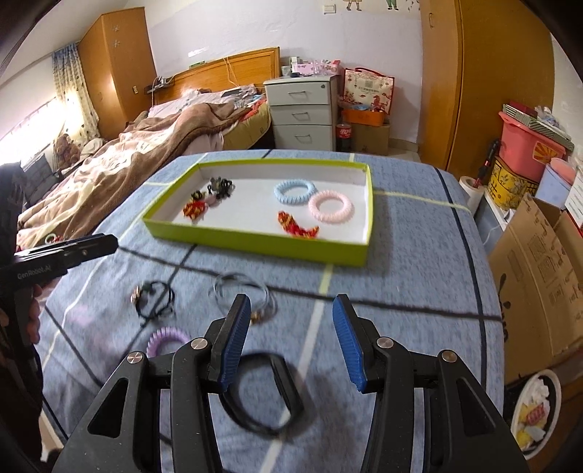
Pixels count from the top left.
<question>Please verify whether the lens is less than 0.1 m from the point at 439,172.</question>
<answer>no</answer>
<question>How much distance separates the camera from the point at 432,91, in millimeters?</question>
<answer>~849 mm</answer>
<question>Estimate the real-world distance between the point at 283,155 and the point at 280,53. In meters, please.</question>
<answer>~1.552 m</answer>
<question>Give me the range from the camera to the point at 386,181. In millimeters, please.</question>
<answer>~293 mm</answer>
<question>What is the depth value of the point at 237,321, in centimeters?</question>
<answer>~9.2 cm</answer>
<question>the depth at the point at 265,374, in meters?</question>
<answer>~0.143 m</answer>
